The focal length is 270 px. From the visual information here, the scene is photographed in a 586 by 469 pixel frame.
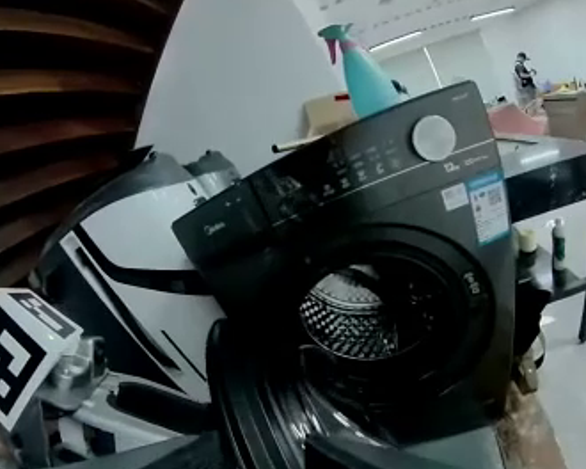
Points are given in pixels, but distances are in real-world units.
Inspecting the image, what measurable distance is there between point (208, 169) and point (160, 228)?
753 millimetres

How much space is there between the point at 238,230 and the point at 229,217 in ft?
0.09

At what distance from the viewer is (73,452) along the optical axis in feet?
0.34

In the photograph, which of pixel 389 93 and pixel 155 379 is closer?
pixel 389 93

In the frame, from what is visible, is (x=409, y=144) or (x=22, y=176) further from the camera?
(x=22, y=176)

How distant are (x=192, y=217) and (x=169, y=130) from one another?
161.3cm

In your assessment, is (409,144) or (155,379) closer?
(409,144)

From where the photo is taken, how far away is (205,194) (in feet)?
3.39

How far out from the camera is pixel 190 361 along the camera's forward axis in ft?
2.54

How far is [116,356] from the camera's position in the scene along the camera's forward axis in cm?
77.3

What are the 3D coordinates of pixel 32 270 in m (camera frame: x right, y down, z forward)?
(-0.932, 0.073, 0.710)

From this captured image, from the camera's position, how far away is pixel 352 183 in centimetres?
42.8

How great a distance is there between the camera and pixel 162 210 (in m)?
0.75

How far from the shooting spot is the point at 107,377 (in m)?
0.17

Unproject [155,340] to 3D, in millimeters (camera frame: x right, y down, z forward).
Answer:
(-450, 330, 752)

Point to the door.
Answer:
(253, 418)

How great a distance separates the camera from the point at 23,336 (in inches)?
4.11

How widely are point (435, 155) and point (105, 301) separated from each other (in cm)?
92.9
